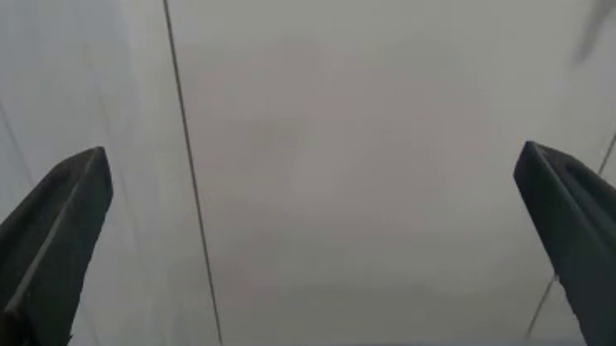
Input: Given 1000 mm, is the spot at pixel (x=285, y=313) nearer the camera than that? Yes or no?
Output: Yes.
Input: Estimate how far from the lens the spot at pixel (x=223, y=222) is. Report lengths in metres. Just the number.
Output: 0.536
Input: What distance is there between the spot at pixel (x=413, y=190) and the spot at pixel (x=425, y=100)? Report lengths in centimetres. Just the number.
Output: 10.4
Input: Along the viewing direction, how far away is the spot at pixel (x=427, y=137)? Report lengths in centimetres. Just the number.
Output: 49.2
